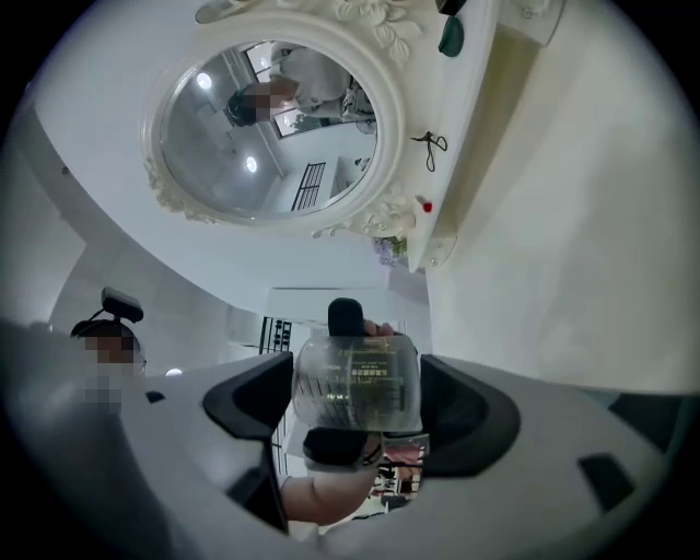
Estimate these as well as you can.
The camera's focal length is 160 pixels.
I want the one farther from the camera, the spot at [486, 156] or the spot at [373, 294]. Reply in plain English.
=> The more distant is the spot at [373, 294].
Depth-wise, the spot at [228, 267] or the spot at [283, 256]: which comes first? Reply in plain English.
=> Pretty sure it's the spot at [283, 256].
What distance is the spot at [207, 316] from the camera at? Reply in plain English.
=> 2958 millimetres from the camera.
